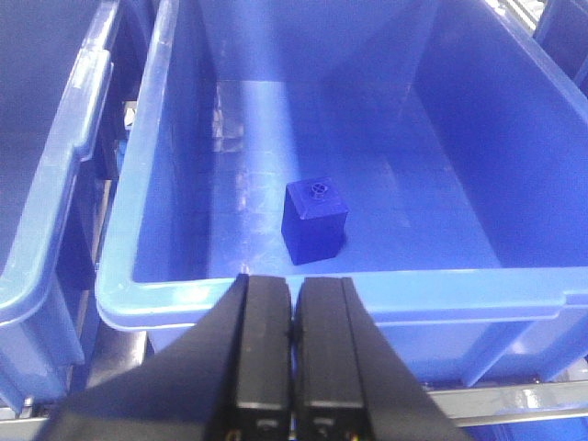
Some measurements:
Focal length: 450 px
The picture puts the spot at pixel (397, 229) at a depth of 47 centimetres.
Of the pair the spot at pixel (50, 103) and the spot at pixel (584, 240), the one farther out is the spot at pixel (50, 103).
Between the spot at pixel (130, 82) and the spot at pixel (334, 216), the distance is 26 centimetres.
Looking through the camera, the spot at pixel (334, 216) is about 39 centimetres away.
